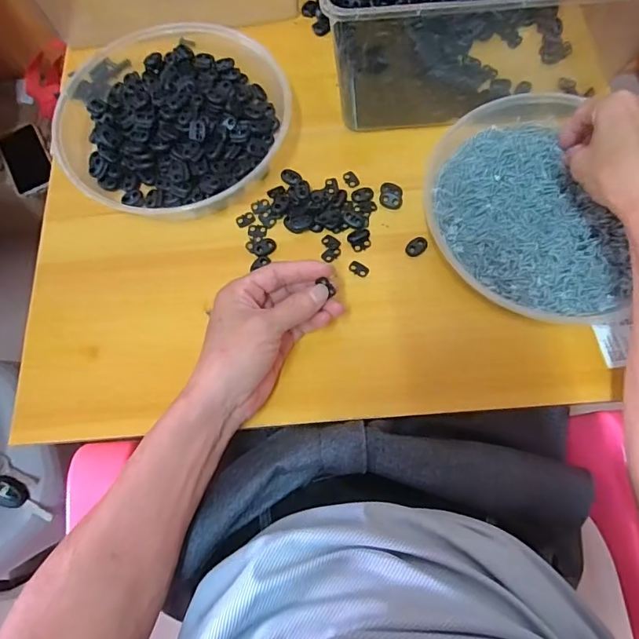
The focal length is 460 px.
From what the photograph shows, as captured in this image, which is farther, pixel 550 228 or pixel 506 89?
pixel 506 89

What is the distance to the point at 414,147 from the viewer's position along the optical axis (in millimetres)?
460

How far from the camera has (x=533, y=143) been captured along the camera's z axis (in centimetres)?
44.3

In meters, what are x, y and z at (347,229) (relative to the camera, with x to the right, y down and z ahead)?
(0.027, -0.086, 0.436)

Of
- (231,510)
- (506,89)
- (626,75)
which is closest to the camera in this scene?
(231,510)

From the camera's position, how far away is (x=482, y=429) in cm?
41.8

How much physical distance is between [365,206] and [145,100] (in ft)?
0.826

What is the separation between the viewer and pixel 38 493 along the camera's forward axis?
56.6cm

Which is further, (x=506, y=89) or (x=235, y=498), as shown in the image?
(x=506, y=89)

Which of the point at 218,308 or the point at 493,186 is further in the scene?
the point at 493,186

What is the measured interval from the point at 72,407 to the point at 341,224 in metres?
0.292

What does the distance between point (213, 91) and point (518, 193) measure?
32.1cm

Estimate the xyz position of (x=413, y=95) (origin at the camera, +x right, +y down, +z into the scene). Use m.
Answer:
(0.094, -0.225, 0.456)

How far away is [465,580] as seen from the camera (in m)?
0.281

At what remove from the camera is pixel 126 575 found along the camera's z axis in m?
0.300

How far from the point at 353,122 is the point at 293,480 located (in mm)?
353

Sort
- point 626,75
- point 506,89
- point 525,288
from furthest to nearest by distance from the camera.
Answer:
point 626,75, point 506,89, point 525,288

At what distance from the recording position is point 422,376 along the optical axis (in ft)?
1.292

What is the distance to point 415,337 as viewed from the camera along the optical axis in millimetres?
399

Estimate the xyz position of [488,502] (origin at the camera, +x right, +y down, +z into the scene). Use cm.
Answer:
(13.2, 14.2, 35.5)

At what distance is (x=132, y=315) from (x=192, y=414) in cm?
14.3

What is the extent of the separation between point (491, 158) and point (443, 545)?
1.123ft

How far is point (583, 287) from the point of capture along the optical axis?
397 mm
